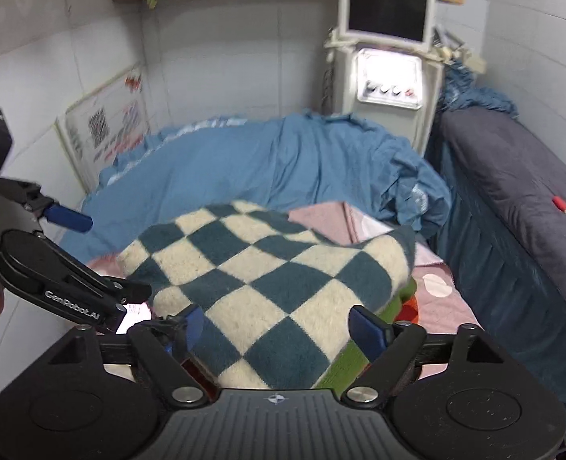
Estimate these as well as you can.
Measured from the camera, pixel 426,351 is 3in away.
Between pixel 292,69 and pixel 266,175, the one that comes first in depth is pixel 266,175.
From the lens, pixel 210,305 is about 9in away.
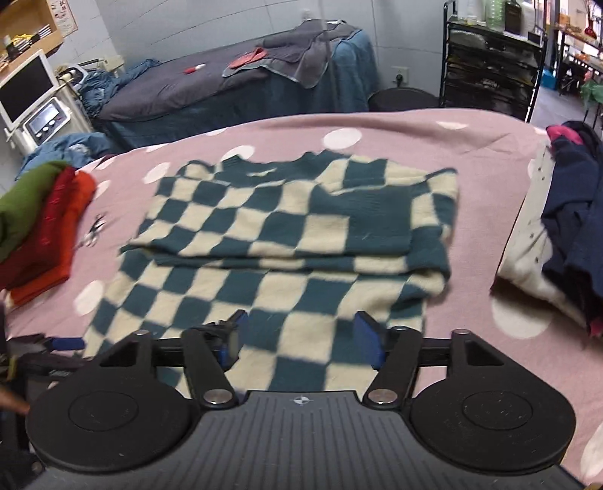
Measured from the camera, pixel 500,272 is 8in away.
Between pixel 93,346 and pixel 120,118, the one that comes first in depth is pixel 93,346.
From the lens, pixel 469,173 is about 13in away.
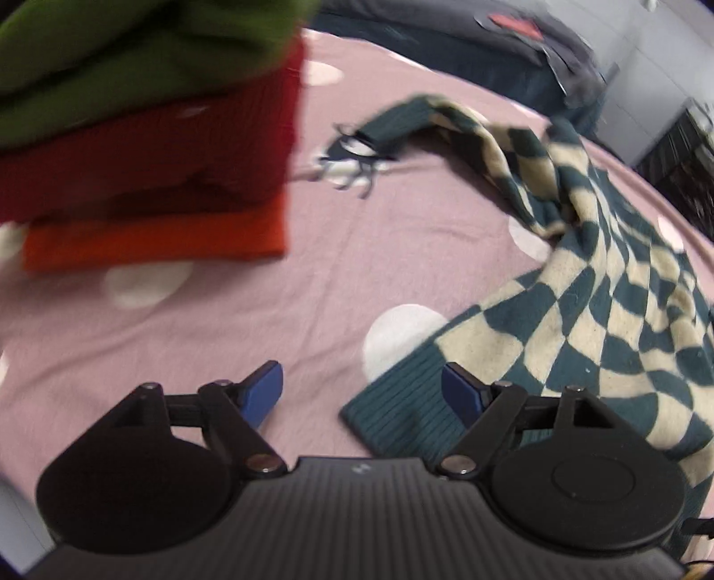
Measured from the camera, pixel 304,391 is 7in away.
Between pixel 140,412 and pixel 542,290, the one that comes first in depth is pixel 140,412.
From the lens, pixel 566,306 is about 9in away.
